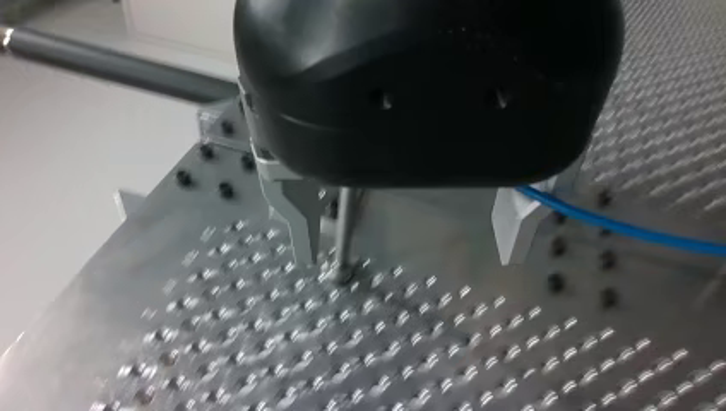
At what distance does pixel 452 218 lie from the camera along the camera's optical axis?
34.0 centimetres

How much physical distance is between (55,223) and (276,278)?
3.842 feet

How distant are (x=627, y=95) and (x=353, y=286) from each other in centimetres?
34.1

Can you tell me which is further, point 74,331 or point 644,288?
point 644,288

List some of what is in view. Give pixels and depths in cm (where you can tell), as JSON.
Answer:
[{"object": "thin post", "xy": [343, 232], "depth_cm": 27.4}, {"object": "cable", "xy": [636, 228]}]

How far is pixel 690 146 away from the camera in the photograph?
0.427m

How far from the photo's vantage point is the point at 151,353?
0.830 feet

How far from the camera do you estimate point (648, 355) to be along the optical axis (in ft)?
0.924

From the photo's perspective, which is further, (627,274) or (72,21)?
(72,21)

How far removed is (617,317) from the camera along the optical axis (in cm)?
29.7

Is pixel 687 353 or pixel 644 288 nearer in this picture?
pixel 687 353

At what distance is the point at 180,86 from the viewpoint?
1.555 feet

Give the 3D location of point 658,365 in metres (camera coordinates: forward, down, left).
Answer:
(0.278, 0.079, -0.155)

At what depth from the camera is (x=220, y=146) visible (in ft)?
1.204

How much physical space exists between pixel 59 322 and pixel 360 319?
5.92 inches

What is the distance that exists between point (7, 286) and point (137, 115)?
0.630 m

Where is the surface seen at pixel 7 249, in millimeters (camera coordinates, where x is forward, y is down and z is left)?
(1176, 73, 811)

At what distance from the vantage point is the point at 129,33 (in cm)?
182.1
